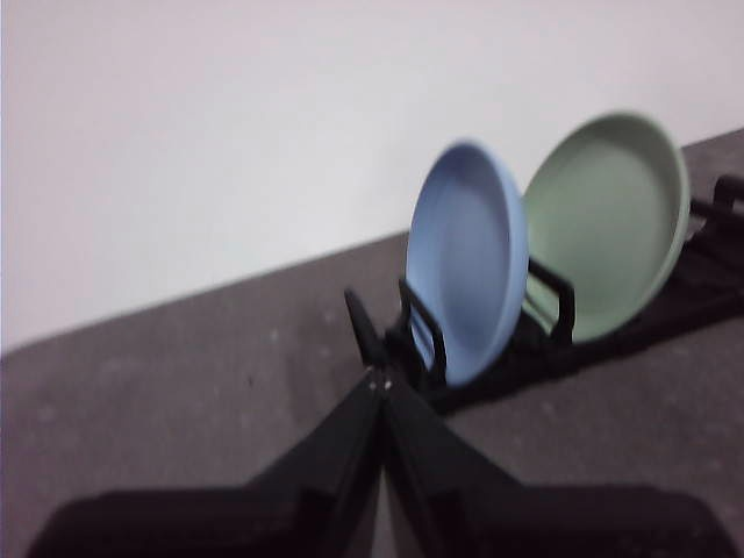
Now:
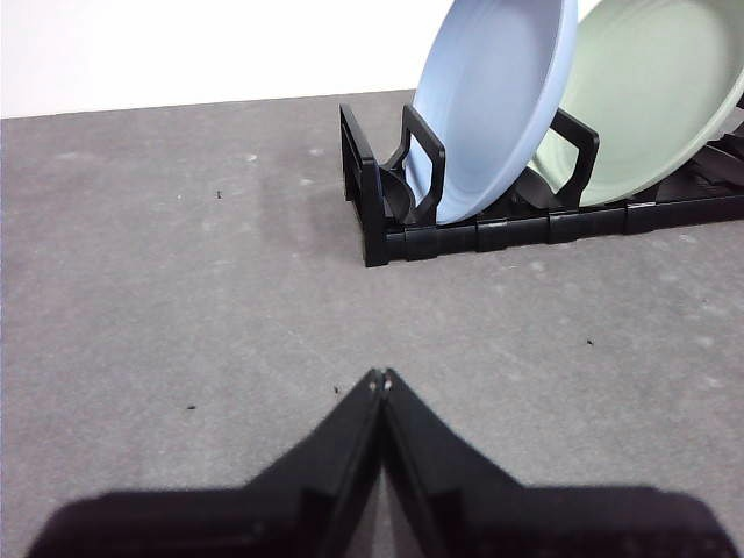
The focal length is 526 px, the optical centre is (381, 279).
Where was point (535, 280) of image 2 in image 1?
[548, 425]
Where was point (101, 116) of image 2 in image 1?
[136, 317]
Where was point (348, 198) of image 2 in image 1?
[365, 364]
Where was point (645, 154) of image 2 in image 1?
[619, 287]
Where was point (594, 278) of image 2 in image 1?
[602, 412]
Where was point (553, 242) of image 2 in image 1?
[558, 377]
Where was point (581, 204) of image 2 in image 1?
[573, 342]
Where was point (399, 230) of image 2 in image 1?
hidden
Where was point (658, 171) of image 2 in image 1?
[633, 306]
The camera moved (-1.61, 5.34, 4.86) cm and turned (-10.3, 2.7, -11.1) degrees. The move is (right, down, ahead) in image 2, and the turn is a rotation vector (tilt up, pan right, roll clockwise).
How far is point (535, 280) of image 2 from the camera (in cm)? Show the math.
In image 1: (548, 425)
Lens distortion: small
Without the rotation = (548, 425) rotated by (10.3, -2.7, 11.1) degrees = (495, 352)
Parallax in y = 352 − 280 = 72 px
Pixels from centre = 352 − 279 = 73 px
Depth = (focal length × move down − pixels from centre × move ahead) / parallax = (526 × 5.34 − 73 × 4.86) / 72 = (2808.84 − 354.78) / 72 = 2454.06 / 72 = 34.1 cm
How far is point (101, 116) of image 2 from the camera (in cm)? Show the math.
In image 1: (136, 317)
Lens distortion: small
Without the rotation = (136, 317) rotated by (10.3, -2.7, 11.1) degrees = (109, 170)
Parallax in y = 170 − 116 = 54 px
Pixels from centre = 170 − 279 = -109 px
Depth = (focal length × move down − pixels from centre × move ahead) / parallax = (526 × 5.34 − (-109) × 4.86) / 54 = (2808.84 − (-529.74)) / 54 = 3338.58 / 54 = 61.8 cm
